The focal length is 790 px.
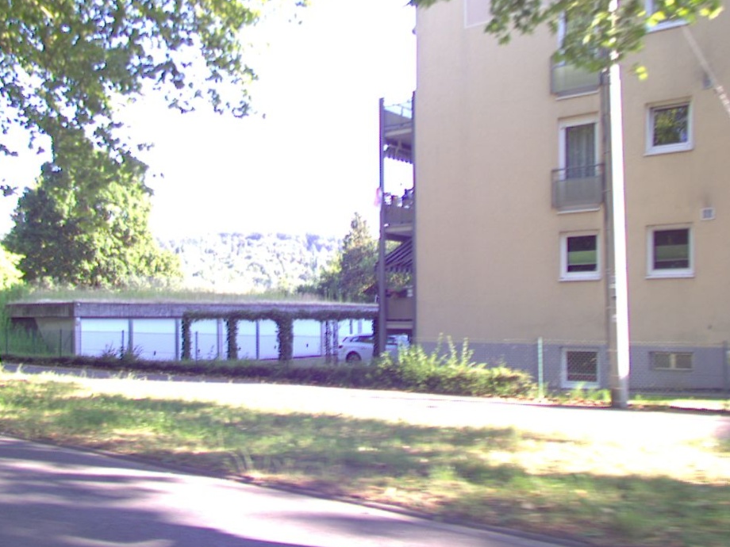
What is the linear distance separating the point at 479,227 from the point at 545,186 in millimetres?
1966

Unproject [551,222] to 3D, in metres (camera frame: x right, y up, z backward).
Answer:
(4.48, 1.20, -19.93)

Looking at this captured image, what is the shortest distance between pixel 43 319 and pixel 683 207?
81.9 ft

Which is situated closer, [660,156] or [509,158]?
[660,156]

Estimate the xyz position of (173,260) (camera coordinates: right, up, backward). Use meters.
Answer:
(-14.25, 0.93, -57.66)

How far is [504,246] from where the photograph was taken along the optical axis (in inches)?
811

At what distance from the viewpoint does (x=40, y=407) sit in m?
10.5

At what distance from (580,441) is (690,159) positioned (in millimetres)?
11455

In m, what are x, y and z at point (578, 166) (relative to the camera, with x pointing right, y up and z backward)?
(5.13, 2.51, -20.03)

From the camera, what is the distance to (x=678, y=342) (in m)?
18.2

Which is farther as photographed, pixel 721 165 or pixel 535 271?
pixel 535 271

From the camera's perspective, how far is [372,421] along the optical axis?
31.8ft

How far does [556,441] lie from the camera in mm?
8579

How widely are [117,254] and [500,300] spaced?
134 feet

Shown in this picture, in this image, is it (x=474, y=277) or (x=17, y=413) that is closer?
(x=17, y=413)

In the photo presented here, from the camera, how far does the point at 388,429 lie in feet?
29.7

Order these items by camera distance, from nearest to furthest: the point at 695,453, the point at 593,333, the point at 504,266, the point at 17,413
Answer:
the point at 695,453 → the point at 17,413 → the point at 593,333 → the point at 504,266

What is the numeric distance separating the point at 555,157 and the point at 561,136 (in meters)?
0.52

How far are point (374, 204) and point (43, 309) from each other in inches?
674

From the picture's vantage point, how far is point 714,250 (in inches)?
704

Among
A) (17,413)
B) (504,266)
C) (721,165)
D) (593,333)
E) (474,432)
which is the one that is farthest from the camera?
(504,266)

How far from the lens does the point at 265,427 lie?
9.18m

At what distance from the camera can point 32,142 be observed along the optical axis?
1370 centimetres
